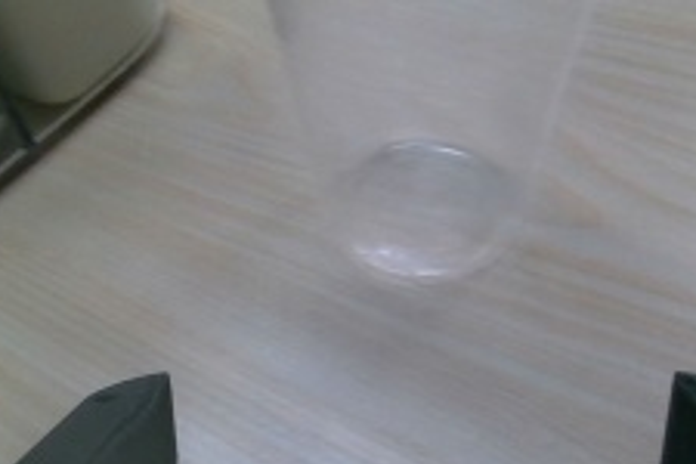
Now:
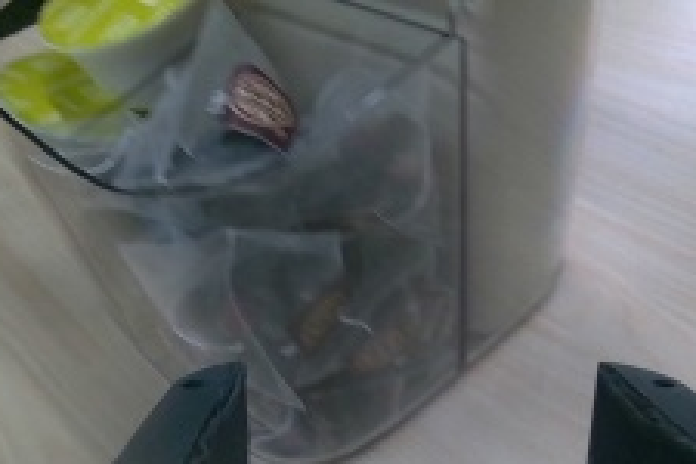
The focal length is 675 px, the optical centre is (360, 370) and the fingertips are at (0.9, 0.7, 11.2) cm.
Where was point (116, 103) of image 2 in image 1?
out of view
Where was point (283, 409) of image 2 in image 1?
out of view
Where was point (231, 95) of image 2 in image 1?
out of view
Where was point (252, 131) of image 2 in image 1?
out of view
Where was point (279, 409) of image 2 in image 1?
out of view
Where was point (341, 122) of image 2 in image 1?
out of view
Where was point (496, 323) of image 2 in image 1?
[75, 90]
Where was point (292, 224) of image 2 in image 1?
out of view
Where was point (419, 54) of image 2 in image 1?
out of view
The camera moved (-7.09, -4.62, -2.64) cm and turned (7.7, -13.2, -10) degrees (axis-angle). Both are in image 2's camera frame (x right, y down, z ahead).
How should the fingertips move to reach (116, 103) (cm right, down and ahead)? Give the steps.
Same point in image 1: out of view, so can't triangulate
Estimated depth ≈ 19.7 cm
Right of the camera = (x - centre x) × depth / focal length = (116 - 360) × 19.7 / 675 = -7.1 cm
Down from the camera = (y - centre y) × depth / focal length = (103 - 370) × 19.7 / 675 = -7.8 cm
Offset = (right, down, depth) - fingertips = (-7.1, -7.8, 19.7) - (0.9, 0.7, 11.2) = (-8.0, -8.5, 8.5) cm
Would closing now pinch that exact spot? no
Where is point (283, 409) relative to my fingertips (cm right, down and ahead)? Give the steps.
Same point in image 1: out of view, so can't triangulate
Estimated depth ≈ 19.9 cm
Right of the camera = (x - centre x) × depth / focal length = (283 - 360) × 19.9 / 675 = -2.3 cm
Down from the camera = (y - centre y) × depth / focal length = (409 - 370) × 19.9 / 675 = 1.1 cm
Offset = (right, down, depth) - fingertips = (-2.3, 1.1, 19.9) - (0.9, 0.7, 11.2) = (-3.2, 0.4, 8.7) cm
Would closing now pinch that exact spot? no
